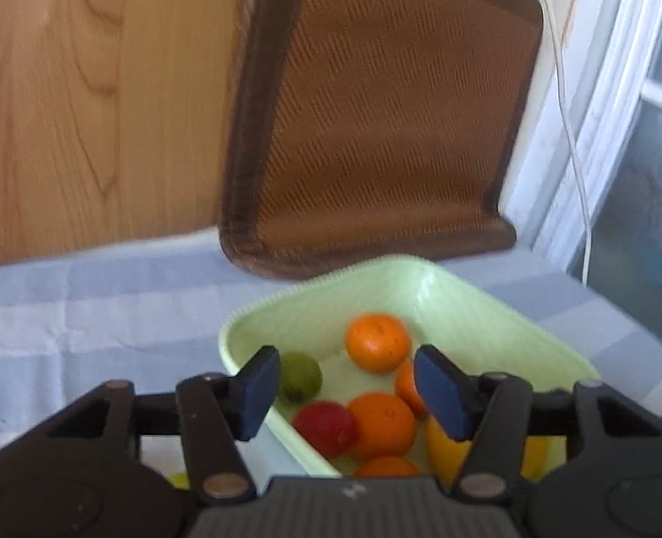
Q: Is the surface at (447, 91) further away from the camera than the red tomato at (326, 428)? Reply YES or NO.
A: YES.
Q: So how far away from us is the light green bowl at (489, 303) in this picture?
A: Close to 27.1cm.
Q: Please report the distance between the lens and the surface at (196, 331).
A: Close to 28.2cm.
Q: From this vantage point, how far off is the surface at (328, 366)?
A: Estimated at 26.6cm.
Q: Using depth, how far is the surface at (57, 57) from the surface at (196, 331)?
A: ~22.4cm
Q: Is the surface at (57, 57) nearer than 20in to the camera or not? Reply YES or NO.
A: YES.
